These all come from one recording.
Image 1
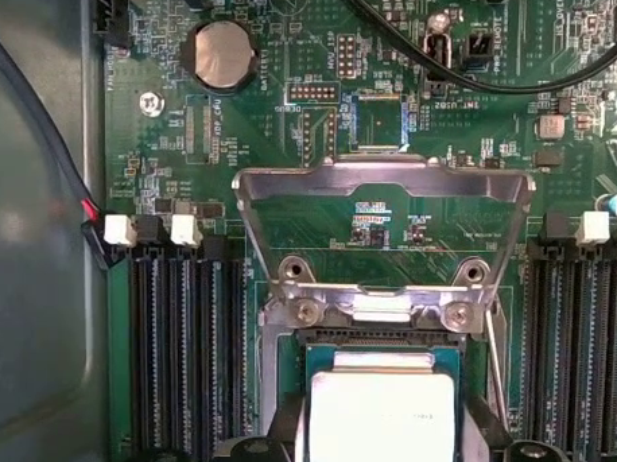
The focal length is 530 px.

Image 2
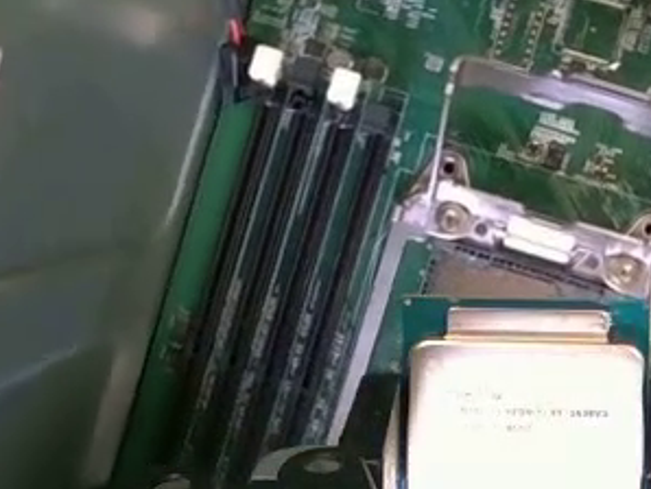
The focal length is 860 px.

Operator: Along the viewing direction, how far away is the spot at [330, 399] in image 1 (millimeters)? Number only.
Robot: 150
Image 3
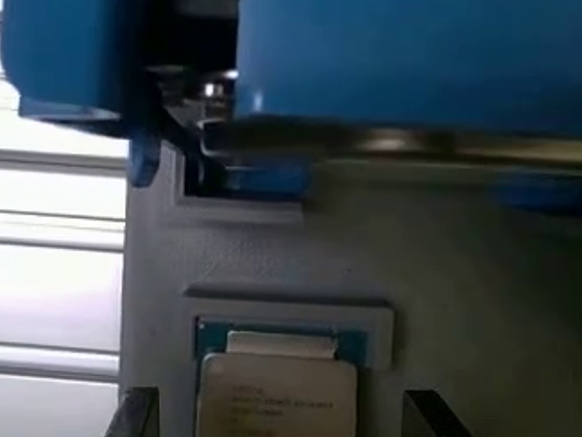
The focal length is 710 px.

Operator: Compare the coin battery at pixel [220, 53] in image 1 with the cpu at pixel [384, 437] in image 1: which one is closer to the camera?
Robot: cpu
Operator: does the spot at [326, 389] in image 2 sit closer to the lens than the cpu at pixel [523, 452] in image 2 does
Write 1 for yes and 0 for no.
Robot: 0
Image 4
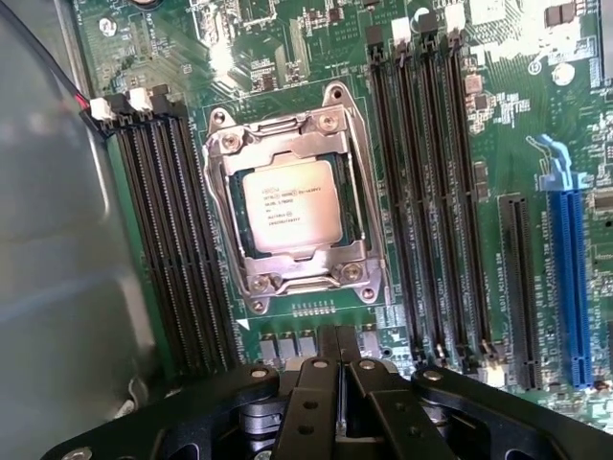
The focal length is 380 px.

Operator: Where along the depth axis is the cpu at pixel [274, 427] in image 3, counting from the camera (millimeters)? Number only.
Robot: 184
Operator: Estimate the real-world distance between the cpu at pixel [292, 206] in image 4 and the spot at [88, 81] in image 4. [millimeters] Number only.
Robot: 122
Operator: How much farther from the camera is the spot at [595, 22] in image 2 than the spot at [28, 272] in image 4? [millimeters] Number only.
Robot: 72
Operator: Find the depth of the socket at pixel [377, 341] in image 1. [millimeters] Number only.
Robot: 161
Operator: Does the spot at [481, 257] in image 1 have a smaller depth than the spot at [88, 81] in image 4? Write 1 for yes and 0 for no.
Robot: 1
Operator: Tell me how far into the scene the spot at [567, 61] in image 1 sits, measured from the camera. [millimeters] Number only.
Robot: 158
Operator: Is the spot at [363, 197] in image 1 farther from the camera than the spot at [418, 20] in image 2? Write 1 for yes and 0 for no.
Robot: 0
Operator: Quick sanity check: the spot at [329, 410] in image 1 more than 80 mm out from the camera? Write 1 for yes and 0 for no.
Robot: 1
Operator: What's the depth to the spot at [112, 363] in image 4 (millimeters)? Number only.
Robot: 184
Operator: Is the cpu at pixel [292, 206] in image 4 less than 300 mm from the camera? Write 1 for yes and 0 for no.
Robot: 1
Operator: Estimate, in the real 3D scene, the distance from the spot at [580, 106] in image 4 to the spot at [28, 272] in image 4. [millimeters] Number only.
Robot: 233
